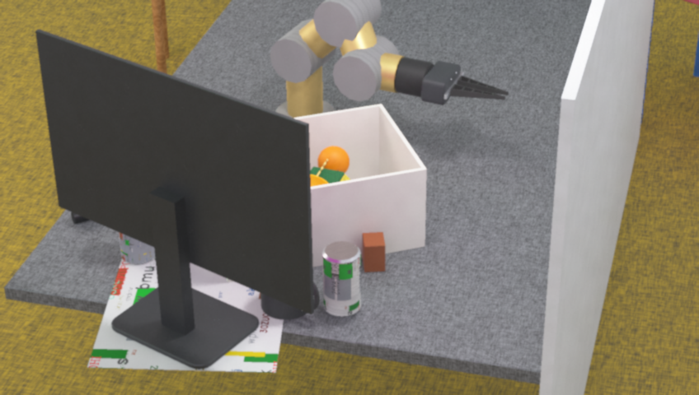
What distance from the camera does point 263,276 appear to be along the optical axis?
243.5 cm

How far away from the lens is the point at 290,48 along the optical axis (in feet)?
10.096

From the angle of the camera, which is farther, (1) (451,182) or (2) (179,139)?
(1) (451,182)

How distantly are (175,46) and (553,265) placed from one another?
2770 mm

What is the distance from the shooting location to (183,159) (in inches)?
95.38

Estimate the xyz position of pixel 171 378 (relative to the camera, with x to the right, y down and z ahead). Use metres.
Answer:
(-0.411, 0.420, 3.481)

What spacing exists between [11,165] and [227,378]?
1183 millimetres

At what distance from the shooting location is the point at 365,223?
276.1 cm

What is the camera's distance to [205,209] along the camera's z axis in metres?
2.446

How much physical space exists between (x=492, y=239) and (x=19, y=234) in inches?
63.85

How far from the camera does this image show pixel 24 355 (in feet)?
11.684

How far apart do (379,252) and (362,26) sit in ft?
1.670

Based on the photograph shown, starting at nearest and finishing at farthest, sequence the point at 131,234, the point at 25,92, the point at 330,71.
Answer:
the point at 131,234, the point at 330,71, the point at 25,92

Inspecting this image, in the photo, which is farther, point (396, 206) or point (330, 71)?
point (330, 71)

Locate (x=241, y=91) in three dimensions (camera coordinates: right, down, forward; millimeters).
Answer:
(-242, -236, 3359)

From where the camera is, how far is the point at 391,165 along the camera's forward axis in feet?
9.625

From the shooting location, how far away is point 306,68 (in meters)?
3.082
